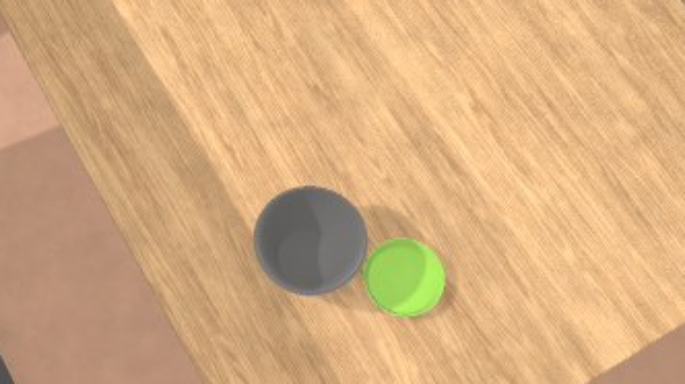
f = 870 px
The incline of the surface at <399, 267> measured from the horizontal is 0°.
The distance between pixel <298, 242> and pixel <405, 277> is 14.8 centimetres.
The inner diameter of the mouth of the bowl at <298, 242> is 13.5 centimetres.
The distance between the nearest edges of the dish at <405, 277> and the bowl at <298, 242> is 2.2 centimetres.
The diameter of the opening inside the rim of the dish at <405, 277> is 10.3 centimetres.
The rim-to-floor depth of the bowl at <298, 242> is 7.3 centimetres.
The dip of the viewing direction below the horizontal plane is 67°.
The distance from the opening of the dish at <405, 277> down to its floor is 1.3 centimetres.
